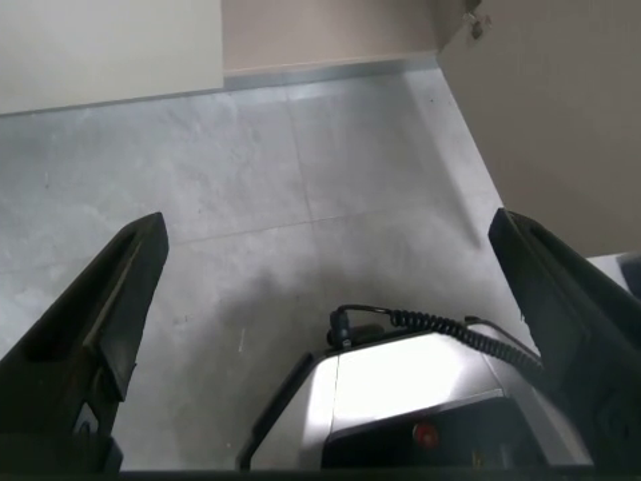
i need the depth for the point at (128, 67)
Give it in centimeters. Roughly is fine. Depth: 57cm.
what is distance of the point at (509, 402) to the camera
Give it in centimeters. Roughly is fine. I'd estimate 56cm.
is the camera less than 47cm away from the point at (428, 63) No
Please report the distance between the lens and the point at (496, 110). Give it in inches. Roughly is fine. It's 27in away.
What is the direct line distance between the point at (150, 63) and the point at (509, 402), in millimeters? Straight line: 644mm.
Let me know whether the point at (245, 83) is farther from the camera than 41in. No
